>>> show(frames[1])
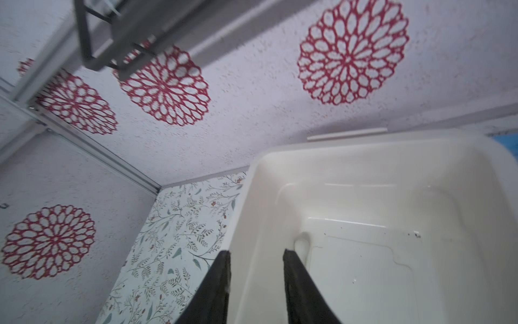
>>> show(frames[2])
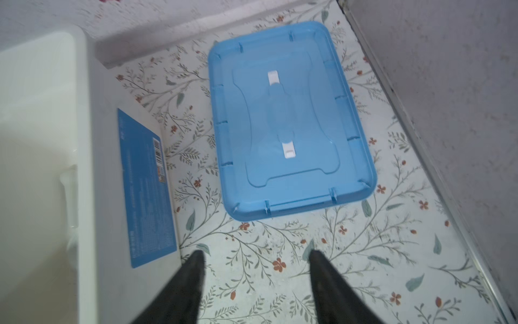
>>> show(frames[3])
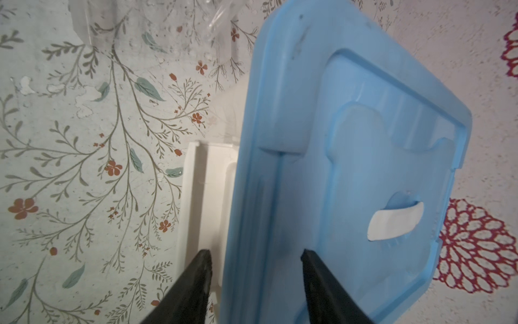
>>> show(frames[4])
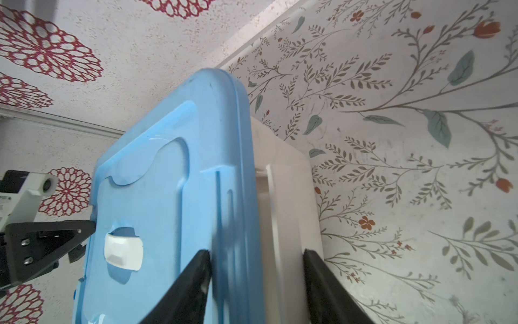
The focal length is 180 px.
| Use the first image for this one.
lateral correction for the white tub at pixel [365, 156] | Right |
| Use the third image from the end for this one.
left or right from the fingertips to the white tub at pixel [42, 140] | Left |
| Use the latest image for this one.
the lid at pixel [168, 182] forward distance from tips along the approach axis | 4.9 centimetres |
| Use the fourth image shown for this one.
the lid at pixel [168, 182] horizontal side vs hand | Left |
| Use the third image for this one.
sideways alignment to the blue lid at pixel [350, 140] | Right 5.7 centimetres |
